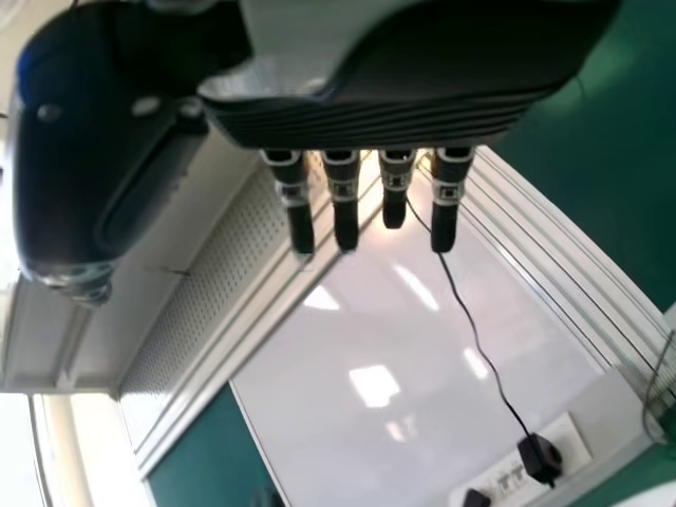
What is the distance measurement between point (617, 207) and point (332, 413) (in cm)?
61.8

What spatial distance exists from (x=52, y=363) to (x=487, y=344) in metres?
1.232

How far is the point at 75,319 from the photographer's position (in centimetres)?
93.5

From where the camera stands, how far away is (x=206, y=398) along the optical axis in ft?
3.183

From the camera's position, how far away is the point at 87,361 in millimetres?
1135

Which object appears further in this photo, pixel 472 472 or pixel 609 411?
pixel 472 472

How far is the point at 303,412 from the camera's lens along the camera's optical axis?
78.4 cm

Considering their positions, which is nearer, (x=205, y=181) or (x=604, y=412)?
(x=604, y=412)

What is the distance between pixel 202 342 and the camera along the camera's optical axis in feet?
3.330

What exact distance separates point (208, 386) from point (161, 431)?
1.121 feet

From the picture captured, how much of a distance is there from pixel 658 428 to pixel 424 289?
424mm

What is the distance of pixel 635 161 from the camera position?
49.5cm

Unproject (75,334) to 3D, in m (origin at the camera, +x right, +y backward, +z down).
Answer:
(-0.826, -0.967, 0.233)

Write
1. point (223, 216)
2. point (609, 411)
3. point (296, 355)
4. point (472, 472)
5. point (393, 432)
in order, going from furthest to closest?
1. point (223, 216)
2. point (296, 355)
3. point (393, 432)
4. point (472, 472)
5. point (609, 411)

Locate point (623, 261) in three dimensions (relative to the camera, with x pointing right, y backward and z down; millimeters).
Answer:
(372, -492, 11)

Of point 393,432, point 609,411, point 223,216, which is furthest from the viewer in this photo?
point 223,216

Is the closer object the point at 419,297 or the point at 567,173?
the point at 567,173

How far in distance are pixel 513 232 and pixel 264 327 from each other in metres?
0.571

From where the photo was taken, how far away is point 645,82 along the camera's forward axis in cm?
48.9

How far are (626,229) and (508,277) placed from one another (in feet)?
0.634

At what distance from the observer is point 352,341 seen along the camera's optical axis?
74.6 centimetres

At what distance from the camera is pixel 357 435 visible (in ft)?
2.279

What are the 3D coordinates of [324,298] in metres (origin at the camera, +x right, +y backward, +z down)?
(-0.073, -0.807, 0.092)
